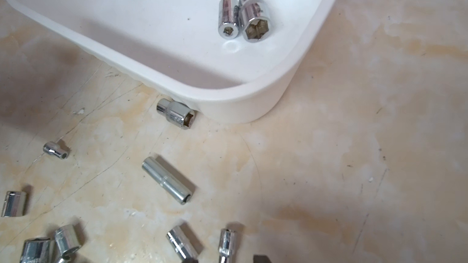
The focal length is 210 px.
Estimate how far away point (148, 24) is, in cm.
20.6
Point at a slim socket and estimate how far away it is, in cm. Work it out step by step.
Location: (152, 167)
Edges: (145, 159), (188, 200)
Apparent span = √((188 - 145)² + (200 - 159)²) = 59 px
Physical span ≈ 4.6 cm
Depth = focal length · physical span / apparent span = 210 · 4.6 / 59 = 16.4 cm
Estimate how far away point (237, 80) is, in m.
0.173
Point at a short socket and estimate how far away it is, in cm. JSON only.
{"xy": [230, 25], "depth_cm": 17.2}
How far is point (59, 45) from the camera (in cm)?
22.9
